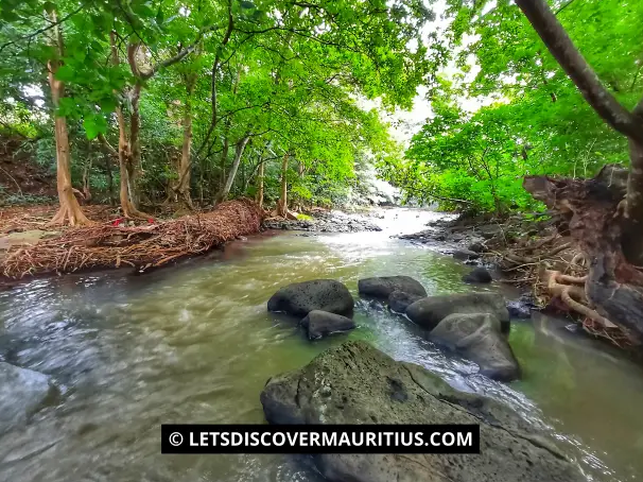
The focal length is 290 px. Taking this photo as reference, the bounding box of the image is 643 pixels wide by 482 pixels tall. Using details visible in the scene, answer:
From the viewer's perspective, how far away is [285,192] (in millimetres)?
15528

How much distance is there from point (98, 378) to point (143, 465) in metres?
1.26

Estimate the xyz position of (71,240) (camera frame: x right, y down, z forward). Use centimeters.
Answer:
(-493, -3, 564)

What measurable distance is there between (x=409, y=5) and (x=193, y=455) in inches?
236

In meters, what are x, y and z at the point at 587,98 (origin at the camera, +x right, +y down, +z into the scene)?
(1.82, -0.98, 1.93)

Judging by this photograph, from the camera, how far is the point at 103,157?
11013 mm

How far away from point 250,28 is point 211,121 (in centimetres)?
402

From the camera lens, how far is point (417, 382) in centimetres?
238

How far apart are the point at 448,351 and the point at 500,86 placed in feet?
24.8

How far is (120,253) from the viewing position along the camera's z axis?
5.88 metres

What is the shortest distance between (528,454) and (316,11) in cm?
578

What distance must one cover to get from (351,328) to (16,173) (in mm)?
15086

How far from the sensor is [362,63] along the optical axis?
6150 mm

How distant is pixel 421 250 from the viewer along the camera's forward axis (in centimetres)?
921

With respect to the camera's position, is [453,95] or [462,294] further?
[453,95]

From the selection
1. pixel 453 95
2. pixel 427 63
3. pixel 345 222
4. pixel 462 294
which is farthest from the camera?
pixel 345 222

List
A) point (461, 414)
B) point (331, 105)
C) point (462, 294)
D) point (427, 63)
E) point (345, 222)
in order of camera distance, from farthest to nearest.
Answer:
point (345, 222)
point (331, 105)
point (427, 63)
point (462, 294)
point (461, 414)

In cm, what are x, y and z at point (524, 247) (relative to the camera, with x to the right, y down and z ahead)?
(456, 14, 646)

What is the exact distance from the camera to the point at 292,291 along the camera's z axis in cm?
435

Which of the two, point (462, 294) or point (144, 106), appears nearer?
point (462, 294)

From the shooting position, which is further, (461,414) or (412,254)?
(412,254)

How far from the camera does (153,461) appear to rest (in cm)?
191

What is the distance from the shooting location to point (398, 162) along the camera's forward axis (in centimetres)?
1013
